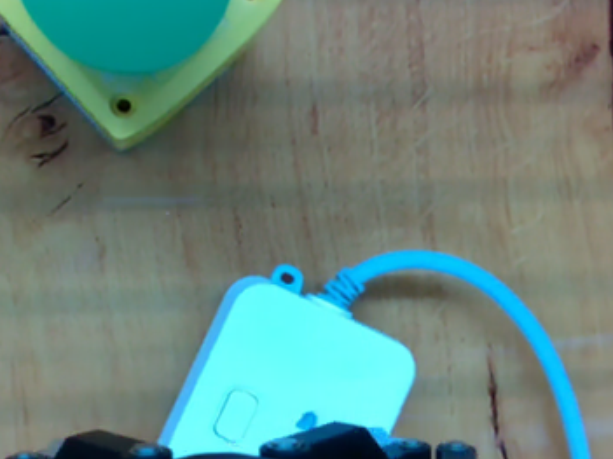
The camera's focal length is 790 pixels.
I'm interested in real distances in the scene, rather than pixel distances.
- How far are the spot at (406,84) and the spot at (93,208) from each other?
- 5.3 inches
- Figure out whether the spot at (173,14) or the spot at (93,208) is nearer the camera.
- the spot at (173,14)
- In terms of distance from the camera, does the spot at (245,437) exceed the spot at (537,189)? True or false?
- false
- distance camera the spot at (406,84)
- 12.7 inches
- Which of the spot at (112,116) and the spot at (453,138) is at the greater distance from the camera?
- the spot at (453,138)
